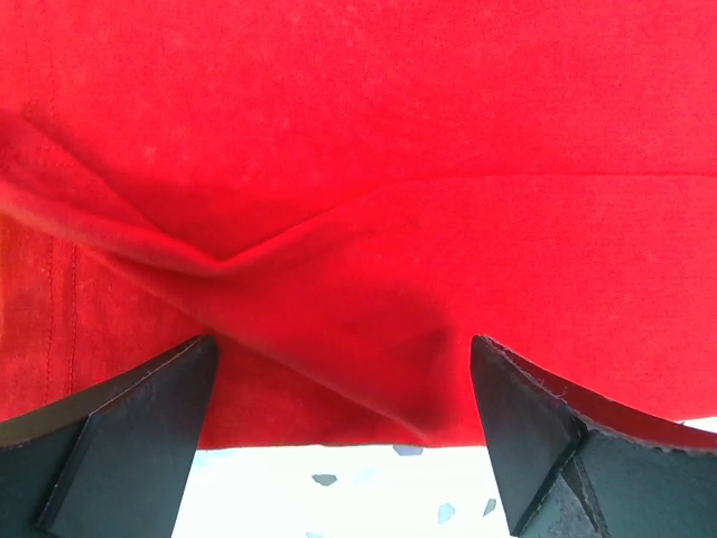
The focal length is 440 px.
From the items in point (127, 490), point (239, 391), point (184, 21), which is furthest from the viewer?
point (239, 391)

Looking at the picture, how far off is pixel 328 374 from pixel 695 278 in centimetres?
15.9

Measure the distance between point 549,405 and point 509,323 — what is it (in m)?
0.083

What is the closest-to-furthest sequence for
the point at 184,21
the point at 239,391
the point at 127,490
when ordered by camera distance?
the point at 127,490, the point at 184,21, the point at 239,391

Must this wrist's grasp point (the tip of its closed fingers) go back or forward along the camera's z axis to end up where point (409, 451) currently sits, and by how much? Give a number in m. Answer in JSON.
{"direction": "forward", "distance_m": 0.027}

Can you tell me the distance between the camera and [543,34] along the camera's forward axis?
0.495 ft

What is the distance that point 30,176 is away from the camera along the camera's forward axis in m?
0.126

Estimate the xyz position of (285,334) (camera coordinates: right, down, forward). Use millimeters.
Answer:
(-28, 21, 149)

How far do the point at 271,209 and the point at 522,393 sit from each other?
0.094 m

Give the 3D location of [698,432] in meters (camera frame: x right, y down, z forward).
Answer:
(0.055, 0.026, 0.071)

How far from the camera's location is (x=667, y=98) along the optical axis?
16.6cm

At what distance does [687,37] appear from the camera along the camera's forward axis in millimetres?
163

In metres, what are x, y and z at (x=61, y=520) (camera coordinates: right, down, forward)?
(-0.050, 0.041, 0.071)

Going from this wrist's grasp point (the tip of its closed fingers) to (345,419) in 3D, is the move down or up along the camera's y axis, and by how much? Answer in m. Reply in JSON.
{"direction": "down", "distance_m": 0.030}

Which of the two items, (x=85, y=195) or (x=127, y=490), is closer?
(x=127, y=490)

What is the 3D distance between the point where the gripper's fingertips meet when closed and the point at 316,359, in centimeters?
1.1

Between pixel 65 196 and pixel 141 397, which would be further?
pixel 65 196

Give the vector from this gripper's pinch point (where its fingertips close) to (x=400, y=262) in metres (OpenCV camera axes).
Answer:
(0.020, -0.028, 0.006)

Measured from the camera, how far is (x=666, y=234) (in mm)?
177

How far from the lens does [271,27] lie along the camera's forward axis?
5.27 inches

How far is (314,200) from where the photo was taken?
0.146 m

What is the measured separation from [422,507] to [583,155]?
15.5 centimetres

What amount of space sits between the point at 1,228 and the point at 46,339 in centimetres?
3.6

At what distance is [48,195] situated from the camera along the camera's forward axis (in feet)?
0.418

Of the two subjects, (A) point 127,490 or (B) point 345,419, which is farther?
(B) point 345,419

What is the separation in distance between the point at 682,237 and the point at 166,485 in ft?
0.675

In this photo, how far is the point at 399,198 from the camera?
151 mm
